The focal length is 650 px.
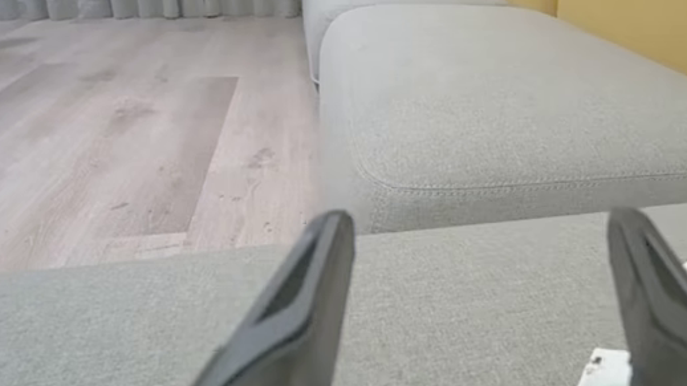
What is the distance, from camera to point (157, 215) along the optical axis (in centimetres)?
136.1

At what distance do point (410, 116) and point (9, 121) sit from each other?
5.193ft

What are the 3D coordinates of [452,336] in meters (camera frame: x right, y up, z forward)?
(0.052, -0.068, 0.306)

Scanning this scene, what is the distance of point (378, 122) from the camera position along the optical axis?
2.421 feet

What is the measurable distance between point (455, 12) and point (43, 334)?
3.986 ft

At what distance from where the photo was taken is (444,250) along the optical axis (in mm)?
407

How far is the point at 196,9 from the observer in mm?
3613

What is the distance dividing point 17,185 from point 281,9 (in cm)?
235.5

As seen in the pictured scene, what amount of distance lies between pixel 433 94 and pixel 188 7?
3086 millimetres

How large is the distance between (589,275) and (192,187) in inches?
47.88

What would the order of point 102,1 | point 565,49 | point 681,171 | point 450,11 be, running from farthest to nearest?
point 102,1, point 450,11, point 565,49, point 681,171

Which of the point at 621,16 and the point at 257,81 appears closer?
the point at 621,16

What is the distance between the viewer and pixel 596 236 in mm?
407

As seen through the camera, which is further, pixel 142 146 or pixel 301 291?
pixel 142 146

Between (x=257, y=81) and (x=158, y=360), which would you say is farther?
(x=257, y=81)

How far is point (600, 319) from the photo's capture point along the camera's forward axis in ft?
1.006

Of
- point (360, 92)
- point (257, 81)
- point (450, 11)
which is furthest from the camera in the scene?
point (257, 81)

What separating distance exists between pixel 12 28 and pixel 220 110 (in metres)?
1.824

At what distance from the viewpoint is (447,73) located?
0.865m

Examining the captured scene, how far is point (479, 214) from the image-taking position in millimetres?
592

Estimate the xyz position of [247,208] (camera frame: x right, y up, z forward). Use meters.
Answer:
(-0.187, -0.031, 1.378)

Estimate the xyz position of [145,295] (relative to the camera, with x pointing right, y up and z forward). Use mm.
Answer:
(-106, -56, 383)

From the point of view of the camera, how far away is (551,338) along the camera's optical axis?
11.60 inches
